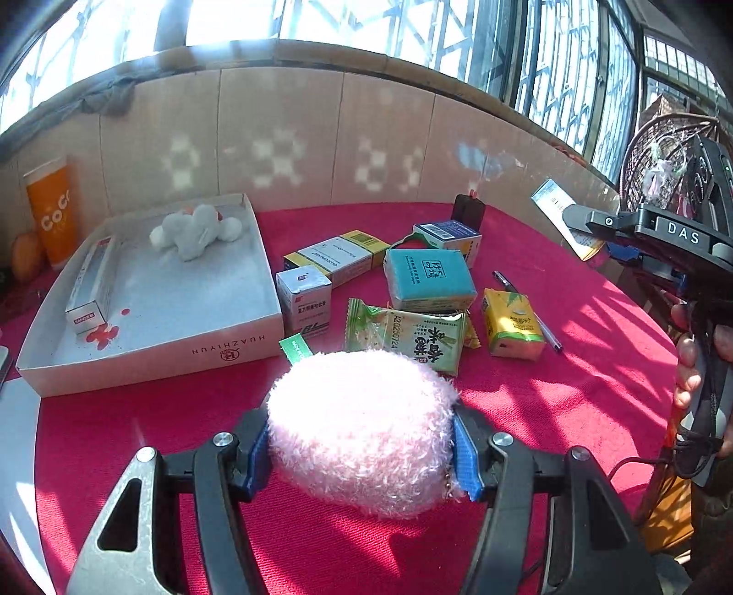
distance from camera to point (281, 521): 11.7 cm
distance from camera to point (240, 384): 18.4 cm
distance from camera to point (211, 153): 33.6 cm
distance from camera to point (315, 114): 37.2 cm
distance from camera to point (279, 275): 20.6 cm
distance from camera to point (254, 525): 11.2 cm
